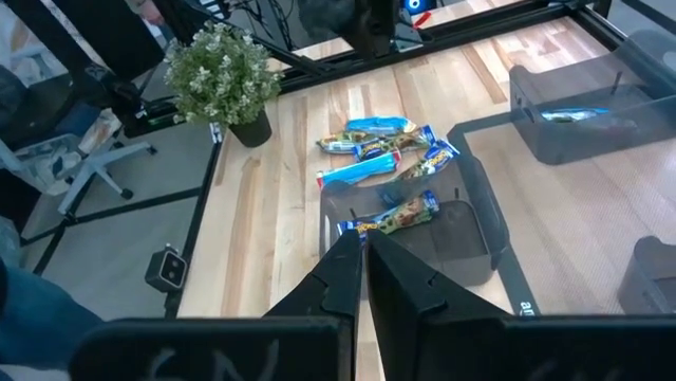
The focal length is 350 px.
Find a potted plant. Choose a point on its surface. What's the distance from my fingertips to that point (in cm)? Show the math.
Where the fingertips would meet: pixel (369, 246), depth ≈ 10.9 cm
Potted plant: pixel (222, 80), depth ≈ 52.0 cm
Forward = object depth − fingertip depth = 52.0 − 10.9 = 41.1 cm
Right of the fingertips ≈ -18.2 cm
Down from the fingertips ≈ -17.9 cm
Total distance = √(forward² + right² + down²) = √(41.1² + (-18.2)² + (-17.9)²) = 48.4 cm
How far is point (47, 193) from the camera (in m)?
2.320
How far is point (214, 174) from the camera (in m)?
0.653
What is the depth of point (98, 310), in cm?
157.7
